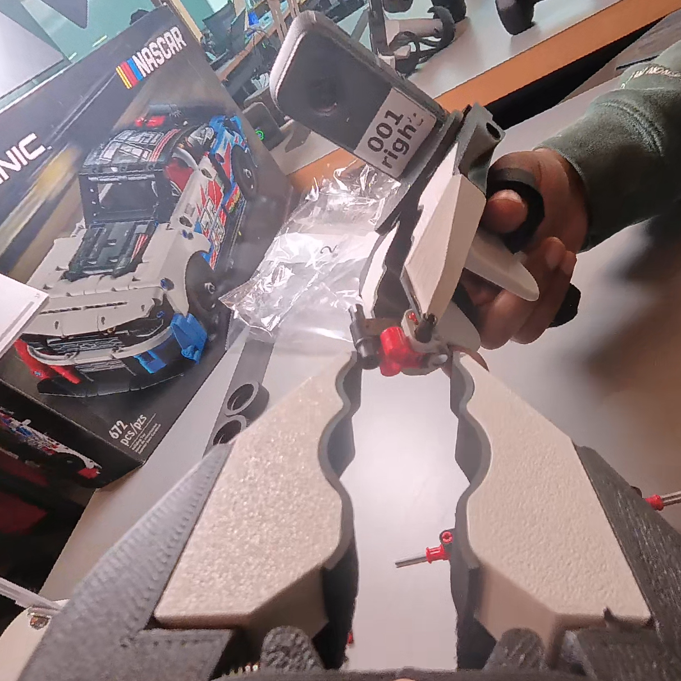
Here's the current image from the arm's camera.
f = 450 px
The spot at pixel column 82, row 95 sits 18.4 inches from the camera.
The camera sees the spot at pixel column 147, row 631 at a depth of 2.4 inches.
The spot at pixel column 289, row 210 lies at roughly 24.7 inches from the camera.
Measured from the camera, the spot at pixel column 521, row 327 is 9.1 inches away.
